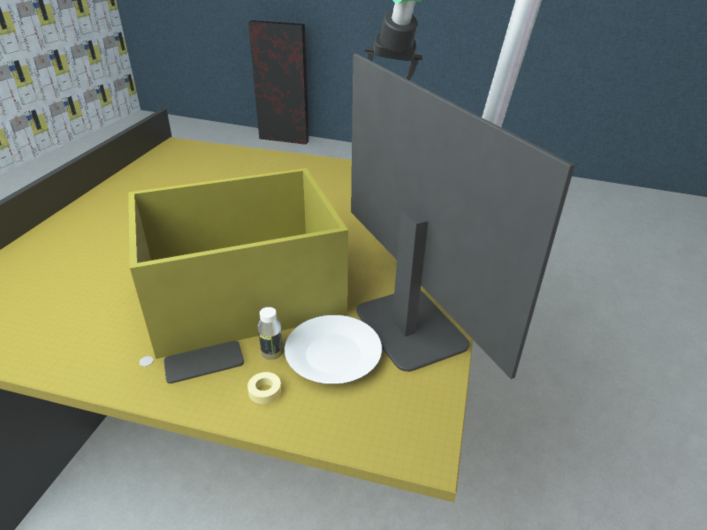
- How far does the plate @ (333, 349) lie from the point of view of this shot?
1. 104.2 cm
2. 499.5 cm
3. 228.2 cm
- 1. 104.2 cm
- What's the range from the camera to the spot at pixel (199, 348)?
1. 23.9 cm
2. 104.1 cm
3. 49.9 cm
4. 217.4 cm
- 2. 104.1 cm
- I want to know how far the bottle @ (269, 334) is from the plate @ (333, 349).
1. 13.8 cm
2. 3.9 cm
3. 26.1 cm
4. 7.3 cm
- 1. 13.8 cm
- Give me the depth of the bottle @ (269, 334).
1. 155.8 cm
2. 98.2 cm
- 2. 98.2 cm
- Does the spot at pixel (547, 325) appear closer to the camera than the phone @ (202, 361) in this picture?
1. Yes
2. No
- 2. No
- does the spot at pixel (188, 303) exceed 40 cm in distance from the camera
1. Yes
2. No
- 1. Yes
- Taking depth into account, what's the distance between the spot at pixel (388, 344) and the phone @ (202, 361)?
1. 272.5 cm
2. 139.7 cm
3. 71.6 cm
4. 36.7 cm
- 4. 36.7 cm
- How far away does the spot at pixel (340, 240) sit from the point where this was shot?
1. 101.5 cm
2. 53.1 cm
- 1. 101.5 cm
